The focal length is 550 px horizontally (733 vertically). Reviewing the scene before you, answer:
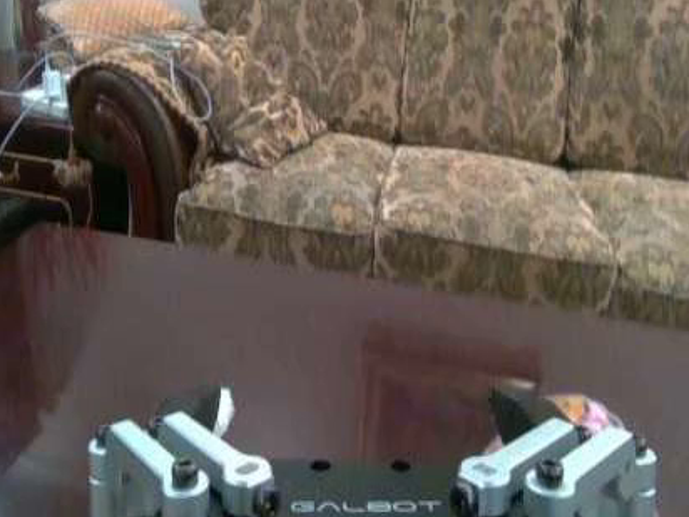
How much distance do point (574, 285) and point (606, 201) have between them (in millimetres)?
391

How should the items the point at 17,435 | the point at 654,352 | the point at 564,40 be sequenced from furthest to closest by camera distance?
the point at 564,40 → the point at 654,352 → the point at 17,435

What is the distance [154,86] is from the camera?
139.0 cm

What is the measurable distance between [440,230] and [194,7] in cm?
141.8

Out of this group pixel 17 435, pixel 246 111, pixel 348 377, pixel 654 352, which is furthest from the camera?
pixel 246 111

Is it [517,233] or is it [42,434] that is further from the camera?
[517,233]

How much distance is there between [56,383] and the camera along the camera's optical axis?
0.69 metres

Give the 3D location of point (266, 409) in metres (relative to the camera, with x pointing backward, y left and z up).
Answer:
(-0.682, 0.097, -0.139)

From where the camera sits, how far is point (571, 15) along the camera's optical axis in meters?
1.73

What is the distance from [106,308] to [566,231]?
102.6cm

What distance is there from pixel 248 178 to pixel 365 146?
0.47 m

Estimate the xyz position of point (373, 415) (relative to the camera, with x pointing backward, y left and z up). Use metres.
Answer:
(-0.695, -0.036, -0.147)

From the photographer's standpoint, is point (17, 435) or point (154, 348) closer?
point (17, 435)

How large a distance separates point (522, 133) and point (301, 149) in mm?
721

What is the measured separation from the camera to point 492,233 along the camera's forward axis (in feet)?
4.26

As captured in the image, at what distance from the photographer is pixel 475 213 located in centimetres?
134.7

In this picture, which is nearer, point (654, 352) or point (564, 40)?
point (654, 352)

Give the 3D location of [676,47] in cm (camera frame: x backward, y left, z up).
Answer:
(-165.8, -100.2, 47.9)

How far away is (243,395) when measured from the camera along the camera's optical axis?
695 mm

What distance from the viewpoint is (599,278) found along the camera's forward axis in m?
1.26

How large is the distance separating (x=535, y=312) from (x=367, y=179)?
695 millimetres

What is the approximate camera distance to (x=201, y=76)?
149.2cm

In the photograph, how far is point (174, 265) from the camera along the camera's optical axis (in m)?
0.95
